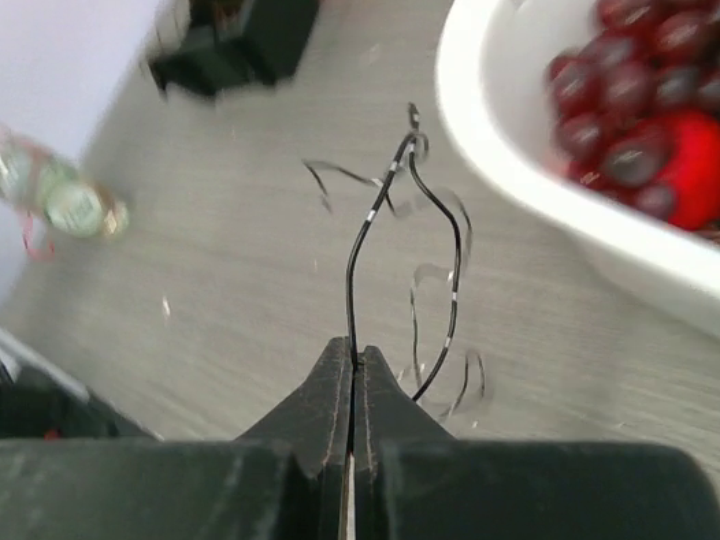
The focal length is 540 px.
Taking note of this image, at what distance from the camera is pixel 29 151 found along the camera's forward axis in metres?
0.513

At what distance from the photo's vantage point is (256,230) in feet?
1.524

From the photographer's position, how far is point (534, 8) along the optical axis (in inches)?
9.32

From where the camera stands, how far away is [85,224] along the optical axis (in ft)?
1.801

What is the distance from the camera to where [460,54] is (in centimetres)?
21.6

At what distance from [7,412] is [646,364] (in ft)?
1.594

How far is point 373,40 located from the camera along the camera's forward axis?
484 millimetres

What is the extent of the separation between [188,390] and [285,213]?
0.542 feet

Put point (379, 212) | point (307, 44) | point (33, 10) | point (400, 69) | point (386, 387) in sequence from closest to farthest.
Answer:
1. point (386, 387)
2. point (379, 212)
3. point (400, 69)
4. point (307, 44)
5. point (33, 10)

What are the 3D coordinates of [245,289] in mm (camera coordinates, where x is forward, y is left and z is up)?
(443, 94, -16)

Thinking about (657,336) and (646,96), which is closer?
(646,96)

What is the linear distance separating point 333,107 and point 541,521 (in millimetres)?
474

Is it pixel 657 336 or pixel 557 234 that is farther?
pixel 557 234

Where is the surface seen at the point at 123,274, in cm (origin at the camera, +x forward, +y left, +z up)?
(54.6, 24.1, -0.4)

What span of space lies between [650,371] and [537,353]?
5.8 centimetres

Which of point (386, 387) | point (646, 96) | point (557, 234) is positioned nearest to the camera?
point (386, 387)

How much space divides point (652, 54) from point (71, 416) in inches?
20.30

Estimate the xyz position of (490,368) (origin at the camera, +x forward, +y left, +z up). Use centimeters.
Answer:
(30.8, -7.6, -5.7)

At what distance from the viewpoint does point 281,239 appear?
0.443m

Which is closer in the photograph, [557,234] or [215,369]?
[557,234]

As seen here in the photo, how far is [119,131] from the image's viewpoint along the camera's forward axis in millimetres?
676

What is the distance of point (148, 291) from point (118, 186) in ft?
0.589

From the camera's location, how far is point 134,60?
0.739 metres
